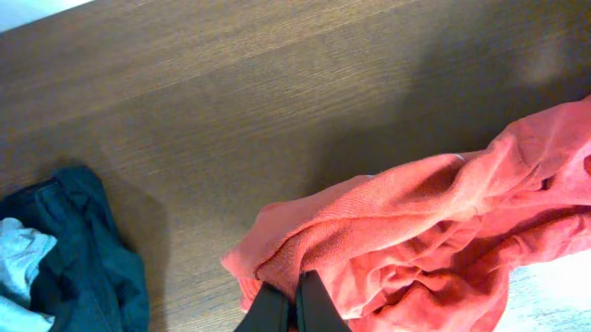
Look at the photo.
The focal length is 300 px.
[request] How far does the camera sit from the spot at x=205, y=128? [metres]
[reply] It's roughly 0.365 metres from the lens.
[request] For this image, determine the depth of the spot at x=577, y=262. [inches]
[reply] I'd say 12.6 inches.
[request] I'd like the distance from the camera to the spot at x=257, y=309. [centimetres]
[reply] I'd say 6.3 centimetres.
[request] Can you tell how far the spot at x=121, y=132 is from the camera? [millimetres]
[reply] I'd say 373 millimetres.
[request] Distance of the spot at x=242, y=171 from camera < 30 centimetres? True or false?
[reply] false
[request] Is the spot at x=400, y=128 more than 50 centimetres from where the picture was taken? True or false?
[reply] false
